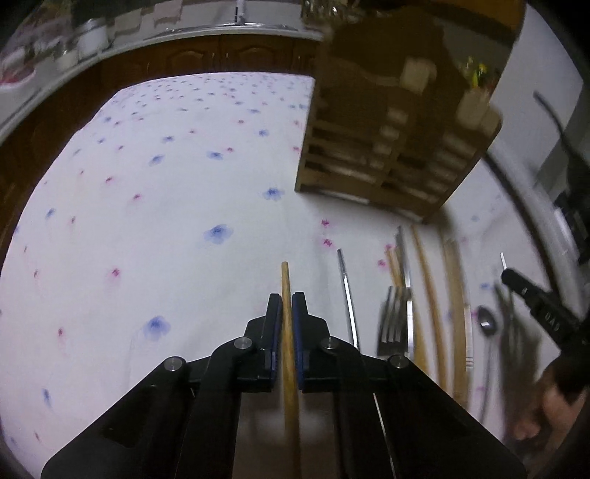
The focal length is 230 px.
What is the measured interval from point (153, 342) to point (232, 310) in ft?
0.18

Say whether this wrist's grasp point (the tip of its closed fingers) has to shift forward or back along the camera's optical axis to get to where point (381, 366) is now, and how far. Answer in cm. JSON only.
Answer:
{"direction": "back", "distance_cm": 6.4}

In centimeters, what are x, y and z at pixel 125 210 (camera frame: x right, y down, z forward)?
(-13.6, -2.7, 16.0)

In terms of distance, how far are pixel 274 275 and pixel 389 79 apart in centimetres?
14.8

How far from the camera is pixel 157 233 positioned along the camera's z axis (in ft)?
0.51

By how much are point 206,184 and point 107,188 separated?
4.23 inches

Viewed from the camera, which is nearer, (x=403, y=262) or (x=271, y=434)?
(x=271, y=434)

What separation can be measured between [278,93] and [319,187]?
23.1cm

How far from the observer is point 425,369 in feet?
0.40

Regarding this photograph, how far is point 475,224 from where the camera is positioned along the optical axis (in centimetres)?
21.4

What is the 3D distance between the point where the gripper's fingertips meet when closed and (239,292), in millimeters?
30

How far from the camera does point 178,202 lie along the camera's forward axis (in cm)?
17.2

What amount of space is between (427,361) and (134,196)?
0.28 m

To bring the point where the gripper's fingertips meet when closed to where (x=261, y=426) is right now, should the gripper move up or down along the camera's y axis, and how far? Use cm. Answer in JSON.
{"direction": "down", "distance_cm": 7.0}

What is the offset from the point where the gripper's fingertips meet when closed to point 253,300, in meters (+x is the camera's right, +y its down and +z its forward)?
(-0.019, 0.002, 0.009)

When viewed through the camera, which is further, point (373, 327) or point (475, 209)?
point (475, 209)

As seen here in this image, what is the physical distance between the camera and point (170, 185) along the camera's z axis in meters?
0.18

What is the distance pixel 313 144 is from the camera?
0.15 m

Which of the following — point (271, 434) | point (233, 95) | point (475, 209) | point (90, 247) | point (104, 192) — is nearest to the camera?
point (271, 434)

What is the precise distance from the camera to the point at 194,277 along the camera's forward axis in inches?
5.57

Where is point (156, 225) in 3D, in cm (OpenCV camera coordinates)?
(-9.9, -1.3, 15.7)

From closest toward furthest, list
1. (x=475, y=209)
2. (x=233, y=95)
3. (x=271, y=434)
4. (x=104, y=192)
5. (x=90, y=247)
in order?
(x=271, y=434)
(x=90, y=247)
(x=104, y=192)
(x=475, y=209)
(x=233, y=95)

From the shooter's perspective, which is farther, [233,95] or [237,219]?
[233,95]

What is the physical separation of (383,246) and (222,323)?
13.6cm

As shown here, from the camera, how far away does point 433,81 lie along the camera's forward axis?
0.298ft

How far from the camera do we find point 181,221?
163mm

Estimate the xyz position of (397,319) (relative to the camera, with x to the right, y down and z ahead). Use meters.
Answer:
(0.081, 0.055, 0.141)
